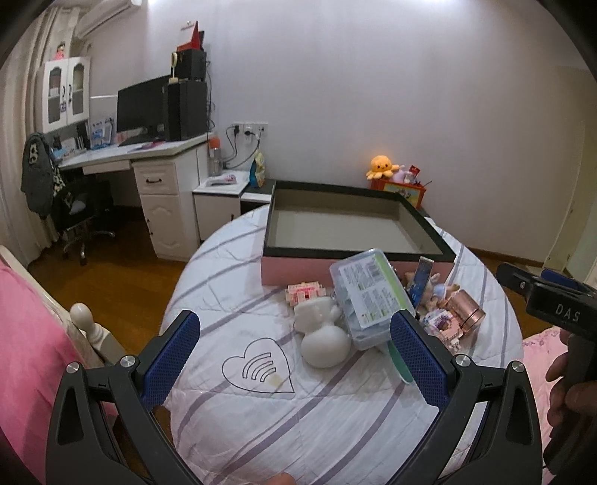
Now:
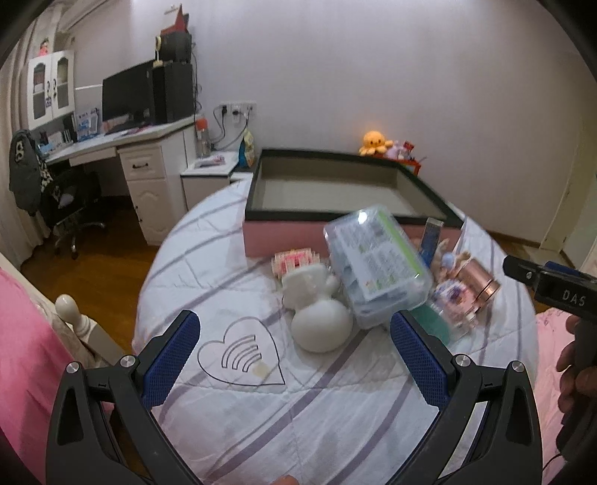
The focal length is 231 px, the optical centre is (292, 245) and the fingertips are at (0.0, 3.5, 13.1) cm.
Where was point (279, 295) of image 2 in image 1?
[291, 320]
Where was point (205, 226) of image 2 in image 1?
[224, 254]
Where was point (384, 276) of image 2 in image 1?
[377, 310]
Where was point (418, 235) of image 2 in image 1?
[412, 270]
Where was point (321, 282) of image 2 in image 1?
[326, 312]
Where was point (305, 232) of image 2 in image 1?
[314, 268]
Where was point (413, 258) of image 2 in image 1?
[402, 295]
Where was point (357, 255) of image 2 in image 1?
[356, 291]
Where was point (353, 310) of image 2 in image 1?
[351, 335]
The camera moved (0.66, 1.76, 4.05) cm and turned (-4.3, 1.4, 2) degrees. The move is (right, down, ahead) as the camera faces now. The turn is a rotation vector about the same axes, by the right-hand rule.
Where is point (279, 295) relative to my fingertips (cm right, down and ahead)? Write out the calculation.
In image 1: (291, 320)
Lens distortion: small
With the camera's turn undone = (291, 320) rotated by (4.3, -1.4, -2) degrees = (288, 301)
Shift in x = 288 - 279 = 9 px, too small to triangulate
Depth ~ 21.1 cm
Right of the camera = (x - centre x) * depth / focal length = (279 - 292) * 21.1 / 231 = -1.2 cm
Down from the camera = (y - centre y) * depth / focal length = (295 - 245) * 21.1 / 231 = 4.6 cm
Offset = (right, down, depth) - fingertips = (-1.2, 4.6, 21.1) - (0.0, 3.5, 13.1) = (-1.2, 1.1, 8.0) cm
Between the fingers? no
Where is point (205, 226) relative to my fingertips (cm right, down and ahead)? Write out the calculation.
In image 1: (224, 254)
Lens distortion: too large to triangulate
Depth ~ 28.8 cm
Right of the camera ~ -11.6 cm
Down from the camera ~ -2.5 cm
Offset = (right, down, depth) - fingertips = (-11.6, -2.5, 28.8) - (0.0, 3.5, 13.1) = (-11.6, -6.0, 15.7) cm
Between the fingers? no
